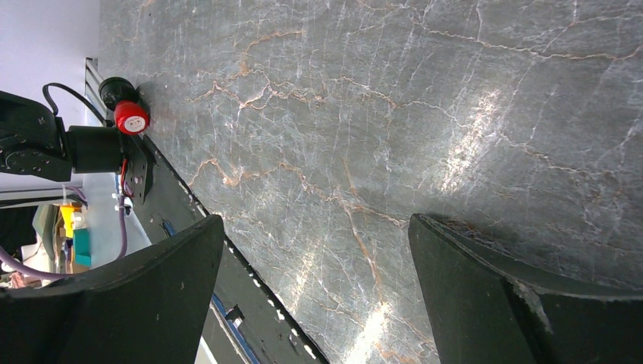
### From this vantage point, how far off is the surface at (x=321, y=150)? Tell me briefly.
The surface at (x=321, y=150) sits 19.5 centimeters from the camera.

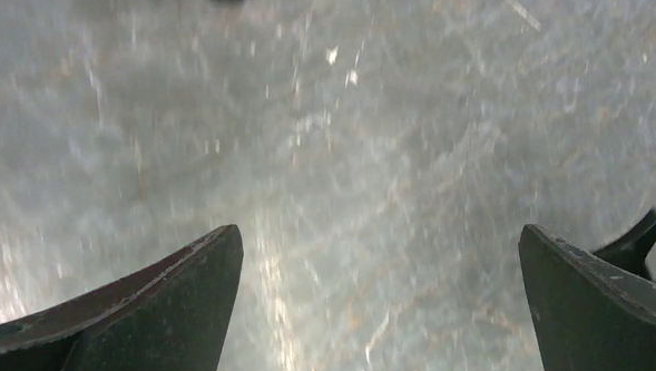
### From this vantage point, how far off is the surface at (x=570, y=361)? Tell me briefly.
The surface at (x=570, y=361) sits 10.3 centimeters from the camera.

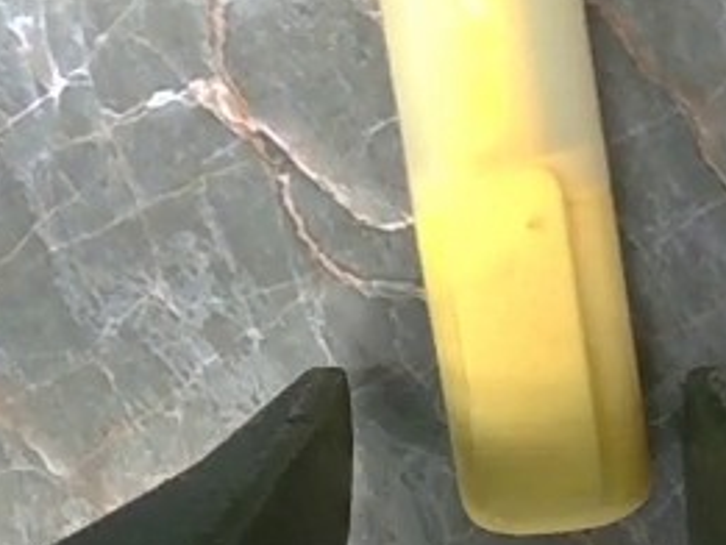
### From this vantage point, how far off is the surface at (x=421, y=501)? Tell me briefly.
The surface at (x=421, y=501) sits 16.1 centimeters from the camera.

